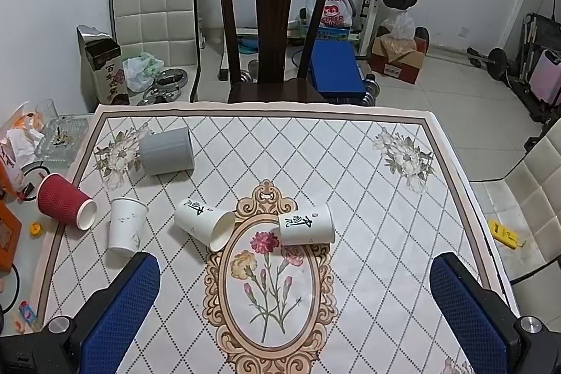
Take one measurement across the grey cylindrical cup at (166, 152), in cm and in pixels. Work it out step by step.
Real span ~ 7.9 cm
Edges: (162, 132), (170, 172)
Apparent span = sqrt((170 - 162)**2 + (172 - 132)**2) = 41 px
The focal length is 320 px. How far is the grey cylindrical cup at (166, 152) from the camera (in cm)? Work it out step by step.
Depth = focal length * real span / apparent span = 320 * 7.9 / 41 = 61.7 cm
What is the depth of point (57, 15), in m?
0.80
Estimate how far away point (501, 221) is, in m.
1.00
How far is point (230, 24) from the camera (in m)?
1.21
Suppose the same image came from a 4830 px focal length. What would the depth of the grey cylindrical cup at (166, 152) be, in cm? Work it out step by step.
Depth = focal length * real span / apparent span = 4830 * 7.9 / 41 = 930.7 cm
